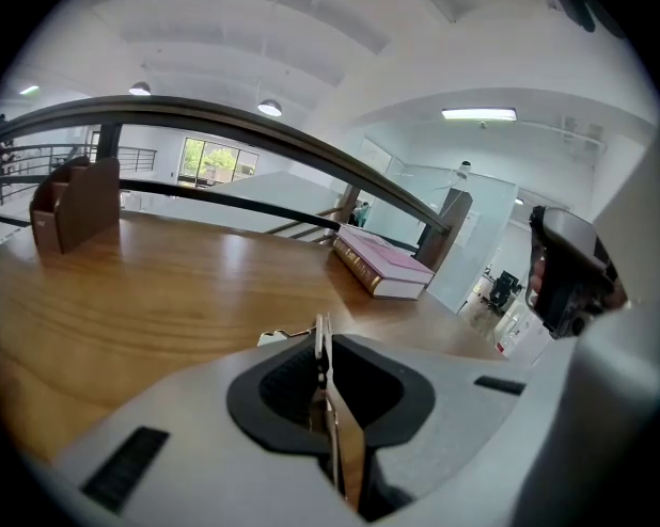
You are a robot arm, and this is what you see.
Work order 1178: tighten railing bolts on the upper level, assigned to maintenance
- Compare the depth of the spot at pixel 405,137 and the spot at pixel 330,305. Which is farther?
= spot at pixel 405,137
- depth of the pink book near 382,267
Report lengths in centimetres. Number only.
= 29
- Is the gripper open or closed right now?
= The gripper looks closed, with its fingers together.
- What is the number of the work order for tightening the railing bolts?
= The work order number is 1178.
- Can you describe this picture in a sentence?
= A wide-angle view from a gripper shows a wooden surface with a thick pink and white book and a brown organizer on it, beside a dark railing in a bright white indoor space.
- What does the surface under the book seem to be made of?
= Wood, or something wood-look
